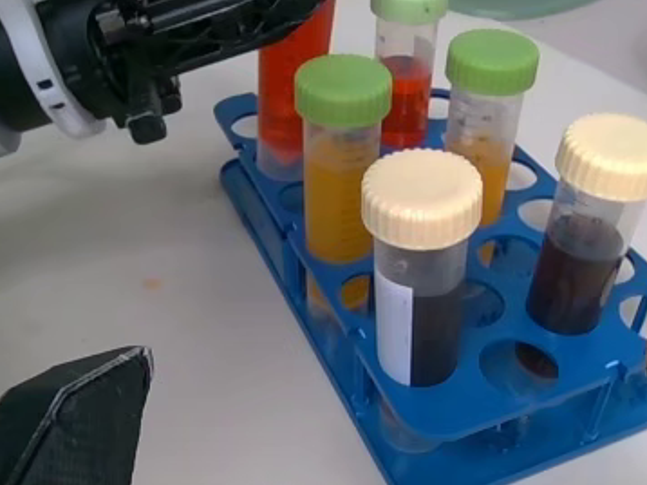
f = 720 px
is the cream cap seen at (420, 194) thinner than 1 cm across No.
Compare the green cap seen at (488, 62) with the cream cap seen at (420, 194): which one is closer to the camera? The cream cap is closest.
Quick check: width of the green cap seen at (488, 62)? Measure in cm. About 3.2 cm.
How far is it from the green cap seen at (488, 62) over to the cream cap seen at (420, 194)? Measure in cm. Best guess: 9.2 cm.
